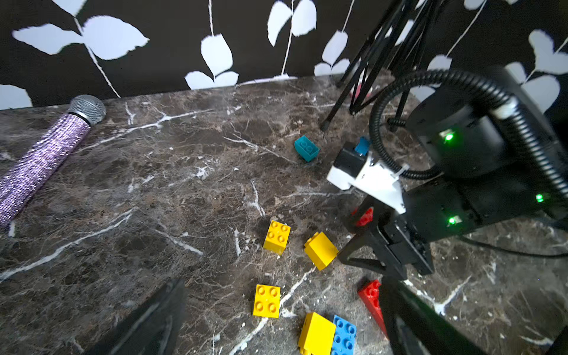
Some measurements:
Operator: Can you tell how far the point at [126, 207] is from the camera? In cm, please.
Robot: roughly 32.1 cm
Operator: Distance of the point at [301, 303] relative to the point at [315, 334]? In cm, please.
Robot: roughly 4.6 cm
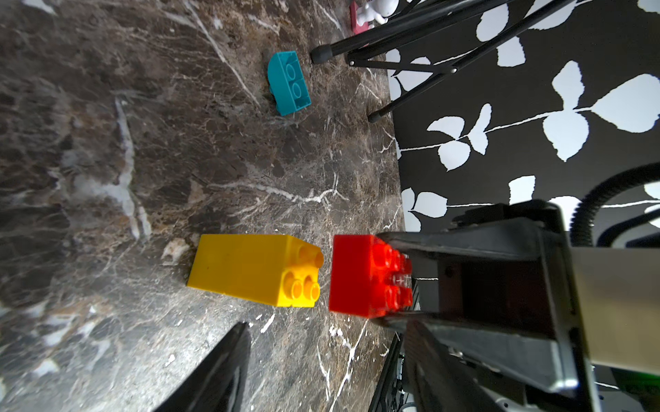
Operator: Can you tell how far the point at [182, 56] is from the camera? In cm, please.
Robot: roughly 15.4 cm
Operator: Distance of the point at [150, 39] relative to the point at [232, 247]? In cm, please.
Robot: roughly 12.7 cm
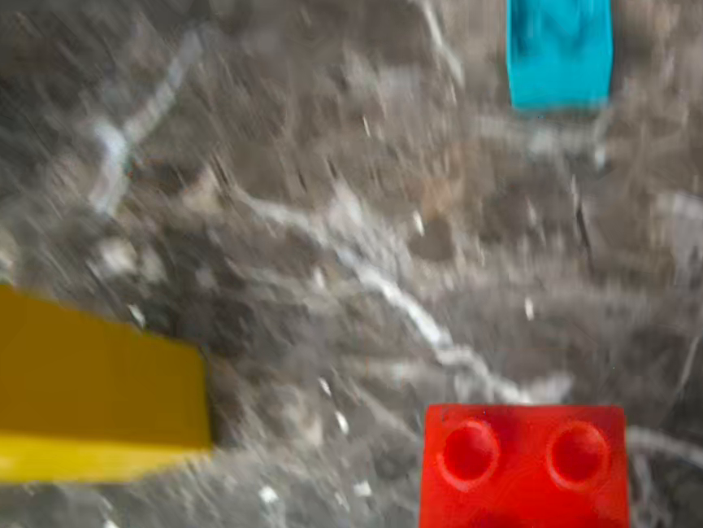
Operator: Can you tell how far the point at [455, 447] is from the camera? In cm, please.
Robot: roughly 8.0 cm
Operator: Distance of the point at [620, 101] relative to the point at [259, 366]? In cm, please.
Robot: roughly 14.5 cm
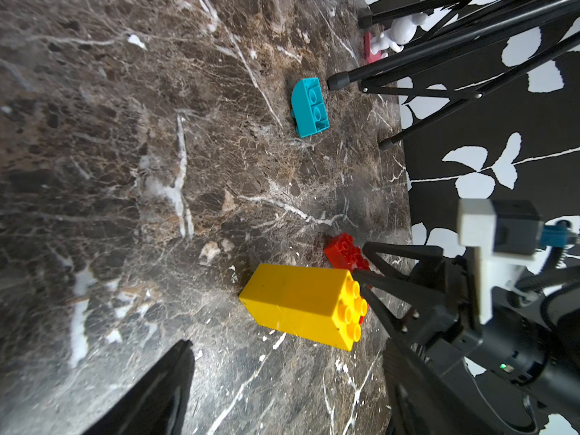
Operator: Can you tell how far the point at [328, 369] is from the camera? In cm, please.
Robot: roughly 27.3 cm
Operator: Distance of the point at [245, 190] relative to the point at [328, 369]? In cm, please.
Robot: roughly 20.9 cm
